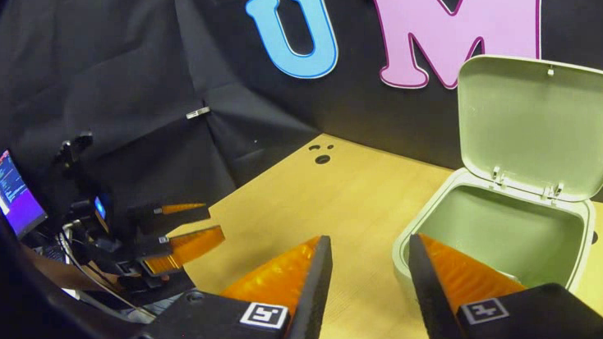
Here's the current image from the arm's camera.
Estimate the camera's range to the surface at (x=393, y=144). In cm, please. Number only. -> 74
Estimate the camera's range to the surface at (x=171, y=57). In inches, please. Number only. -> 35
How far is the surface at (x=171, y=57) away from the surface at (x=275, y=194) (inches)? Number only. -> 29
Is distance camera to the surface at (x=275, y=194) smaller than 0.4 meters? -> No.
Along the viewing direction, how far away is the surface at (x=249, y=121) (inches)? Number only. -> 43
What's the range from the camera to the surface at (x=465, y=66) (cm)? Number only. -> 20
